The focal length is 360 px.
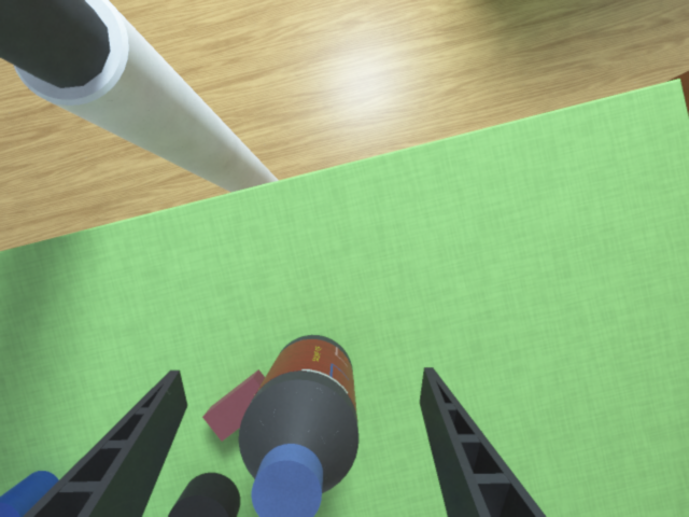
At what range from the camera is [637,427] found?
0.304 m

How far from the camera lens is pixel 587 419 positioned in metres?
0.304

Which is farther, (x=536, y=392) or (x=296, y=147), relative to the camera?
(x=296, y=147)

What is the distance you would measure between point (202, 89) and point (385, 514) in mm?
1273

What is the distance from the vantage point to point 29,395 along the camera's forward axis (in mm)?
299

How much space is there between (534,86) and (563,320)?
117.7 cm

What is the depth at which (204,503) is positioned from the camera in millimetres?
274

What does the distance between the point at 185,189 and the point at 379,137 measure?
66.5 cm

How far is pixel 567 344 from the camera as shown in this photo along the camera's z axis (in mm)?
302

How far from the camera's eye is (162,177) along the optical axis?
1195mm

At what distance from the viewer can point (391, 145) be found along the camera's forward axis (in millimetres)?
1198

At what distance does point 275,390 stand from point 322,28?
4.228 ft

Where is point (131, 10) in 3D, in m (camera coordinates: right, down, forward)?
(-0.693, -0.809, 1.177)

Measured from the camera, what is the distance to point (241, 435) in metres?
0.195

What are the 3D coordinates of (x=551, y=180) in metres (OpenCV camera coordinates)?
(0.171, -0.064, 0.297)

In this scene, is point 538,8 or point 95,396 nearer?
point 95,396
